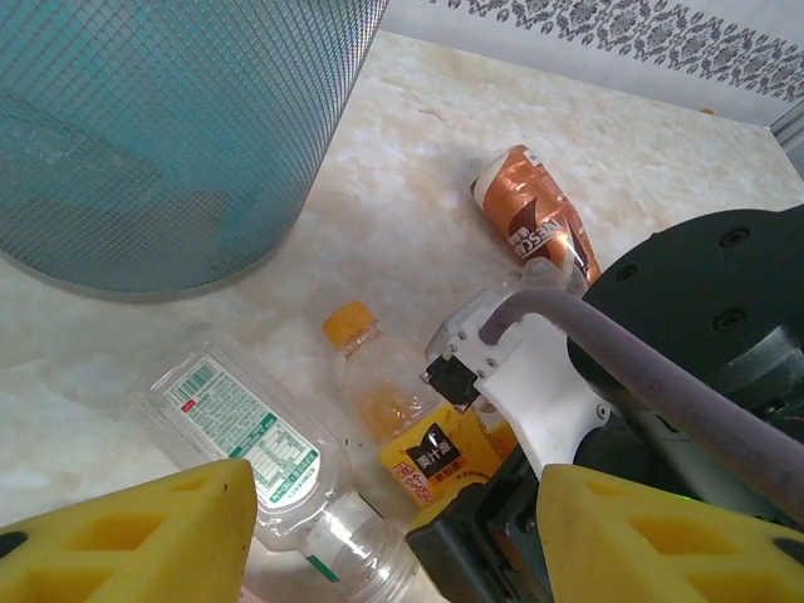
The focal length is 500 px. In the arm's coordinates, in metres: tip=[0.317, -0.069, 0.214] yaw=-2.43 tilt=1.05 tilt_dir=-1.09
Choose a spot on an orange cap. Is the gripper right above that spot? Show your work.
Orange cap: pixel (347, 320)
Going straight down, the gripper lands at: (264, 556)
Gap right in the image ≈ 0.036 m
Gap up in the image ≈ 0.140 m
Image right, in the arm's axes = (cos(yaw), sin(yaw)) = (cos(-2.43), sin(-2.43)) = (-0.757, -0.653)
Image up, in the arm's axes = (-sin(yaw), cos(yaw)) = (0.653, -0.757)
Move = gap right × image right + gap up × image up = 0.036 × (-0.757, -0.653) + 0.140 × (0.653, -0.757) = (0.064, -0.129) m
Goal = tip + move = (0.317, -0.069) + (0.064, -0.129) = (0.381, -0.198) m
Length of the move = √(0.064² + (-0.129)²) = 0.144 m
Lined up (within 0.02 m)? 0.144 ≥ 0.02, so no
